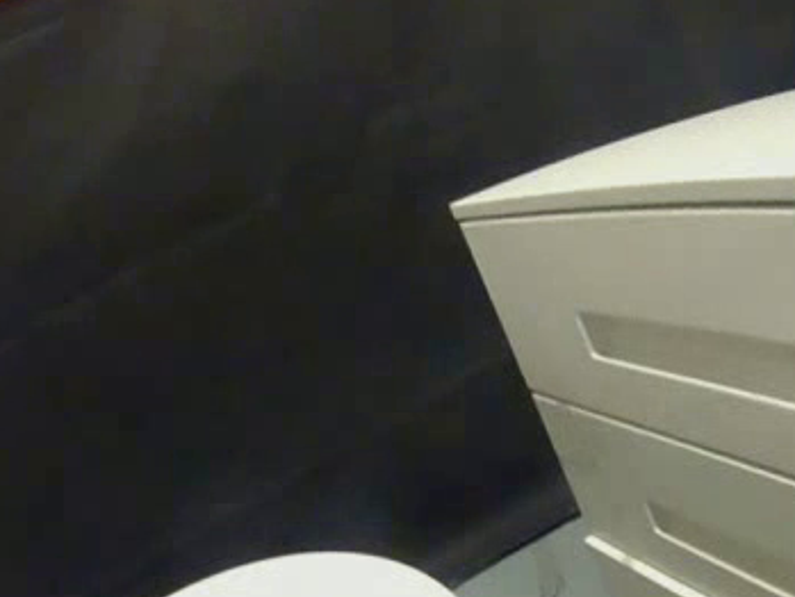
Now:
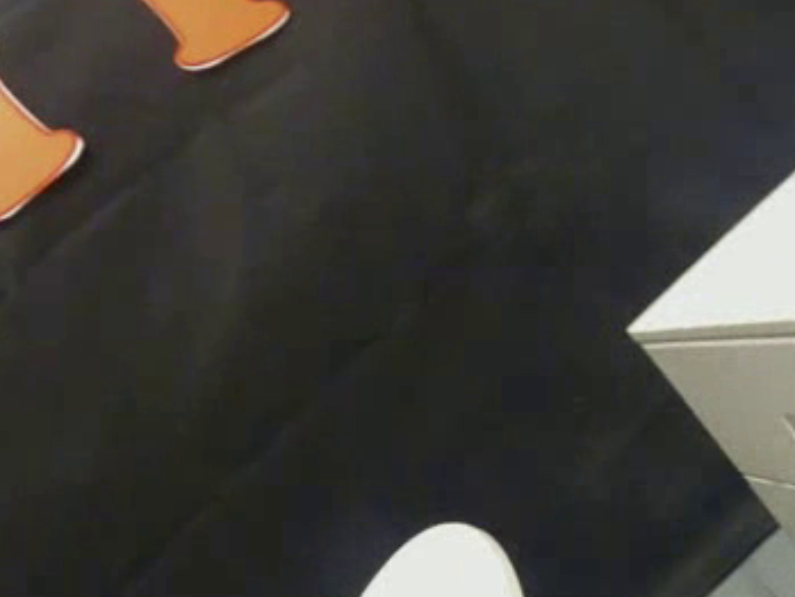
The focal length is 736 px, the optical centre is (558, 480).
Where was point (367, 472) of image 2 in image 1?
[184, 344]
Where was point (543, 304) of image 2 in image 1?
[411, 222]
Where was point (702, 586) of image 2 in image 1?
[491, 553]
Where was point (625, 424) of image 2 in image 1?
[461, 364]
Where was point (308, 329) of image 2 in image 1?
[175, 195]
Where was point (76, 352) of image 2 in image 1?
out of view
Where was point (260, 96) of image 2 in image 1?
out of view
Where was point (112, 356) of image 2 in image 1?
out of view
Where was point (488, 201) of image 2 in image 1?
[395, 114]
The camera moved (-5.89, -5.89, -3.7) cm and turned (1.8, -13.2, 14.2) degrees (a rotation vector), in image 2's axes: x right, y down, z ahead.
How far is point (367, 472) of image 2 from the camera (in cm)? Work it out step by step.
Same point in image 1: (184, 344)
Lens distortion: too large to triangulate
Estimated depth ≈ 121.3 cm
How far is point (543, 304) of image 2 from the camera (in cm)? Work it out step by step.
Same point in image 1: (411, 222)
Lens distortion: too large to triangulate
Estimated depth ≈ 125.3 cm
